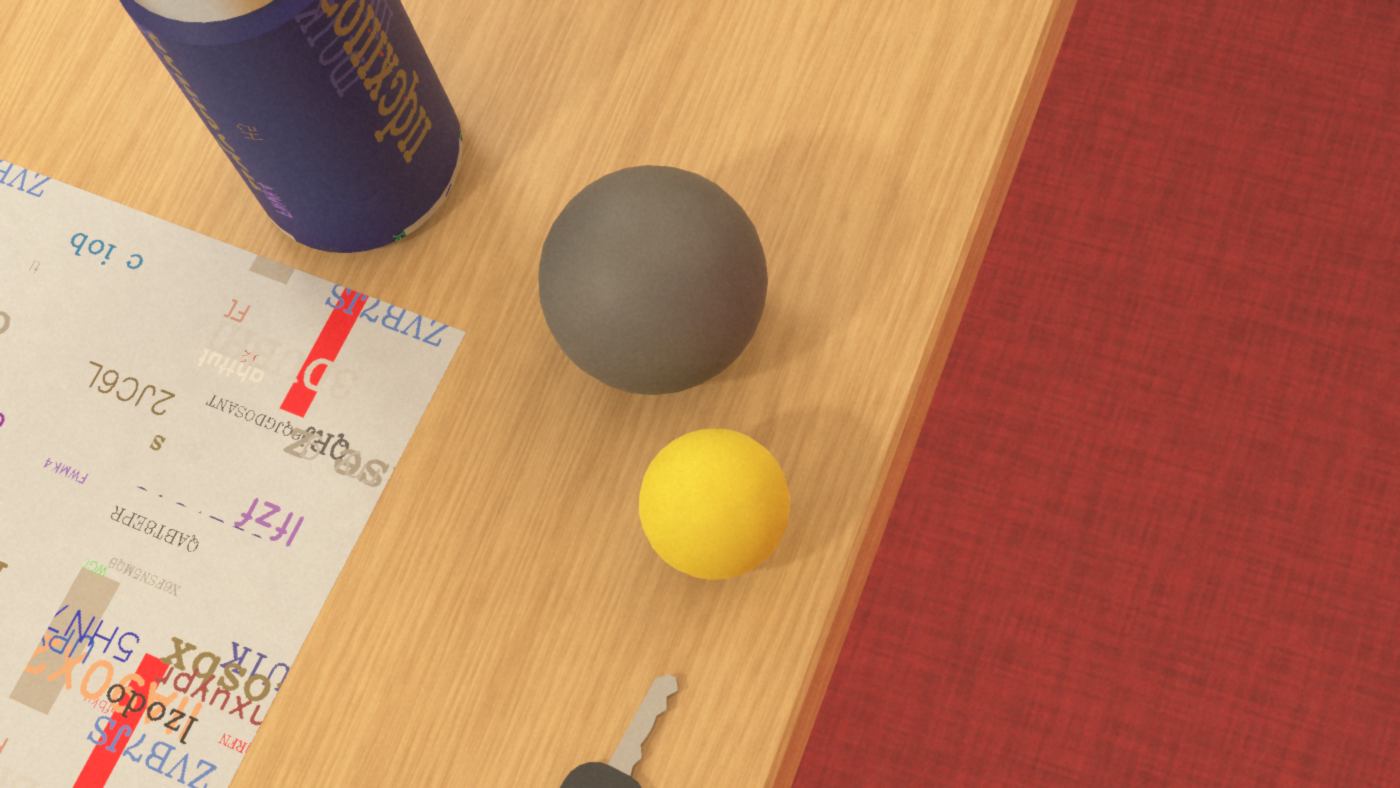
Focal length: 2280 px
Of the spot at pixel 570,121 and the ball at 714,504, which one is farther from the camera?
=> spot at pixel 570,121
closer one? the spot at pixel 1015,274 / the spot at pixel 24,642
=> spot at pixel 24,642
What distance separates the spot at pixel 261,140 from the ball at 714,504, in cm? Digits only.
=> 17
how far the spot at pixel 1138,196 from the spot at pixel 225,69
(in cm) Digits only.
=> 119
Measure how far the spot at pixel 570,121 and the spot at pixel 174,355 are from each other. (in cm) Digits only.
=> 15
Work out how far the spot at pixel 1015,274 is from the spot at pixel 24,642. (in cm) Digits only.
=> 112
